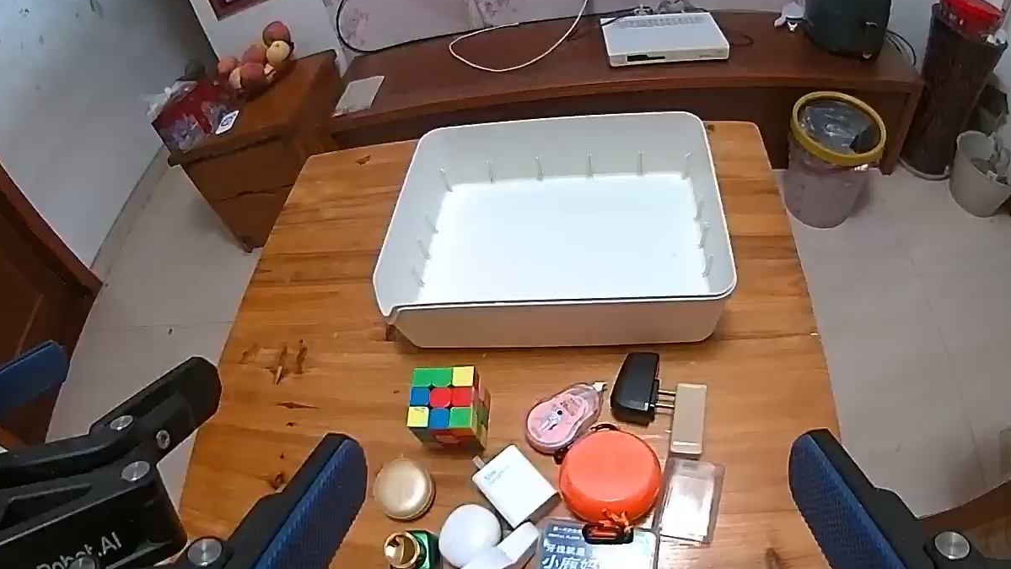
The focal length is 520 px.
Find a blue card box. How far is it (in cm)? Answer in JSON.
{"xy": [597, 560], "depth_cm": 33.2}
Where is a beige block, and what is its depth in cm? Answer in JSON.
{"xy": [689, 413], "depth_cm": 38.7}
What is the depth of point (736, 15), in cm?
139.3
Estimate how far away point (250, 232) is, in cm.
144.5
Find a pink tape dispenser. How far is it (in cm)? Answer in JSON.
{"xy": [559, 417], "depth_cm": 41.8}
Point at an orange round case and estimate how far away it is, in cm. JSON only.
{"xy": [610, 476], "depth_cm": 36.0}
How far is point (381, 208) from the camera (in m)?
0.61
